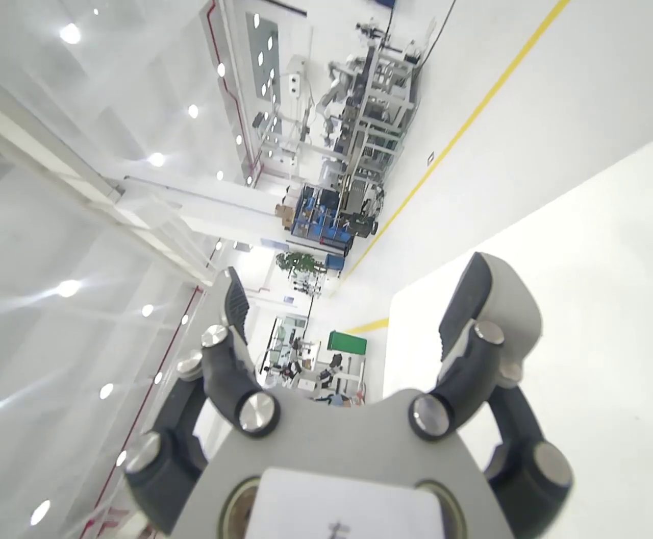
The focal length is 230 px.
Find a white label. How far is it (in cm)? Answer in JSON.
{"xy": [296, 504], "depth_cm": 4.3}
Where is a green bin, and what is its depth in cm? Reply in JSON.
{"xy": [345, 343], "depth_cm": 282.7}
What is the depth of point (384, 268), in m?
3.04
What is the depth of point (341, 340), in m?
2.82
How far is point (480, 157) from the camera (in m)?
1.66
